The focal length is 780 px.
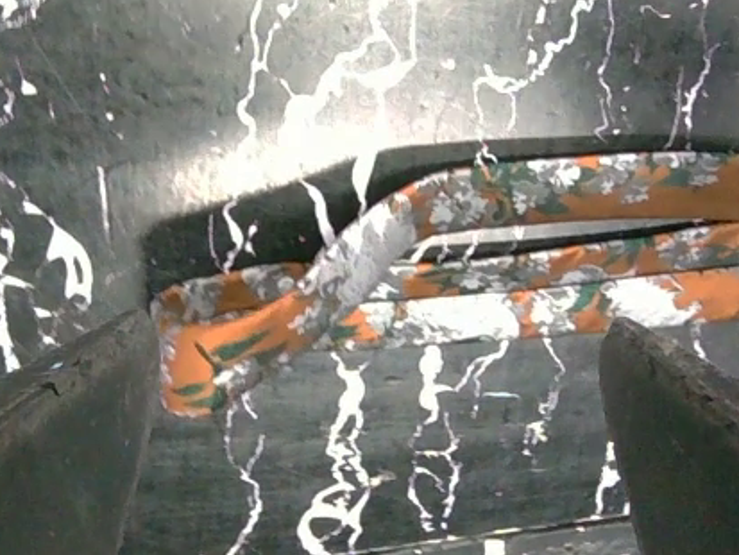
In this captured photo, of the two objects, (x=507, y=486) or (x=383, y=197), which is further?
(x=507, y=486)

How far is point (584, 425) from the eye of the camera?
1.146 feet

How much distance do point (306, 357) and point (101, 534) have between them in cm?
17.6

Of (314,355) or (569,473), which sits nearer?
(314,355)

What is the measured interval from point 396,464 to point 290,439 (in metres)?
0.048

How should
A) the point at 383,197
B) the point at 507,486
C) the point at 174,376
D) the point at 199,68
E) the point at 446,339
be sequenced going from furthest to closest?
the point at 507,486, the point at 446,339, the point at 383,197, the point at 199,68, the point at 174,376

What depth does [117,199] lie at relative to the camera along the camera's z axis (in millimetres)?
256

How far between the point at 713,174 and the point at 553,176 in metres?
0.071

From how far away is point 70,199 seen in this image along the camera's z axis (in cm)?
25.2

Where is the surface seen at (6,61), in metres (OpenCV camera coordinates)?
(-0.109, -0.065, 0.232)

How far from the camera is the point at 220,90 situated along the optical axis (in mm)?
252

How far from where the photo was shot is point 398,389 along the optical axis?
0.314 meters

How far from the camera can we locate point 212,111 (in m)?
0.254

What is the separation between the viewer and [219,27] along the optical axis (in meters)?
0.244

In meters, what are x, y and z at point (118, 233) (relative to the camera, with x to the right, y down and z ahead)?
(-0.084, -0.015, 0.261)

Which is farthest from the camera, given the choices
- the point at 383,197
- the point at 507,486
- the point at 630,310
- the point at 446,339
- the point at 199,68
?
the point at 507,486

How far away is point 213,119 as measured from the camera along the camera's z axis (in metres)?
0.255

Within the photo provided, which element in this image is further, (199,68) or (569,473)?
(569,473)

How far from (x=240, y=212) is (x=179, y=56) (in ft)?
0.183

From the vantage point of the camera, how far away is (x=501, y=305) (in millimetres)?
303

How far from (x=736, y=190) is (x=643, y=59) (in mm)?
68

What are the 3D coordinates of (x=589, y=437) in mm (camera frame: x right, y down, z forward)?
(100, 72, 353)

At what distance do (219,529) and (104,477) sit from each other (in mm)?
206
